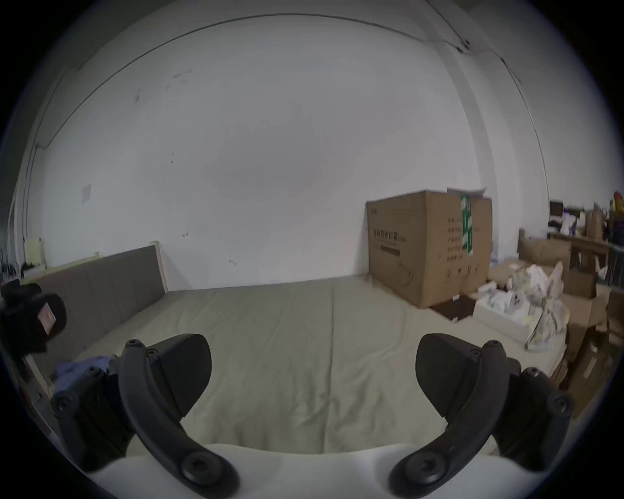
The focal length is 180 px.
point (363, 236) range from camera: 124 centimeters
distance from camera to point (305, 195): 114 centimeters
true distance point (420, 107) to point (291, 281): 182 centimeters
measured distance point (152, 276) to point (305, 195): 117 centimeters
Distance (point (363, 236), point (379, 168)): 51 centimeters
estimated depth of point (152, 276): 92 centimeters
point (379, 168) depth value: 118 centimeters
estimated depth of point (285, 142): 107 centimeters
